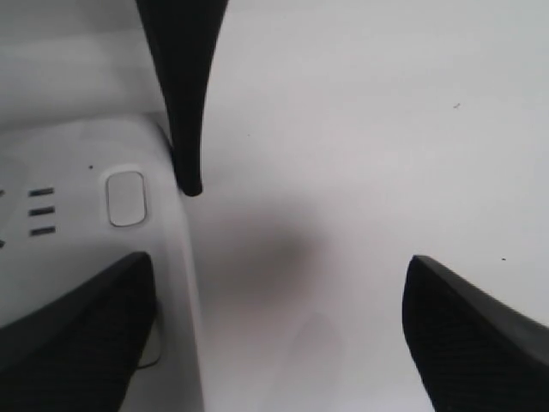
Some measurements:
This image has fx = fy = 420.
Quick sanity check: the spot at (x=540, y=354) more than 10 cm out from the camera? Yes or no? no
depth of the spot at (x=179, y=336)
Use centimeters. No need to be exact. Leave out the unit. 13
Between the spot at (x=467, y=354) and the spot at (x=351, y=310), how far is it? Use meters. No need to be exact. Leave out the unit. 0.08
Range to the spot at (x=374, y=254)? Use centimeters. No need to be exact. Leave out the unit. 17
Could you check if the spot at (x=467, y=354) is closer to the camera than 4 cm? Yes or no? no
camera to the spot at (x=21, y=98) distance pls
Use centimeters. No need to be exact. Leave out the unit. 17
